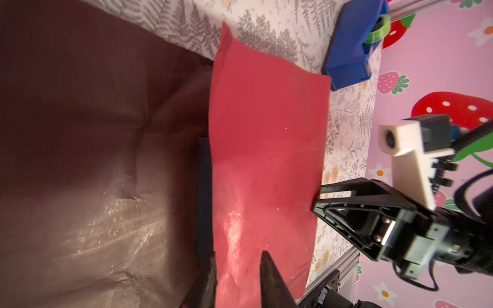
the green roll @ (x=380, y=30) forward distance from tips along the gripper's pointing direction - 29.8 centimeters
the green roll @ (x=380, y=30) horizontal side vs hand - right
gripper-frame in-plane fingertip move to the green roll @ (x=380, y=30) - right 25.0 centimeters, up 14.4 centimeters
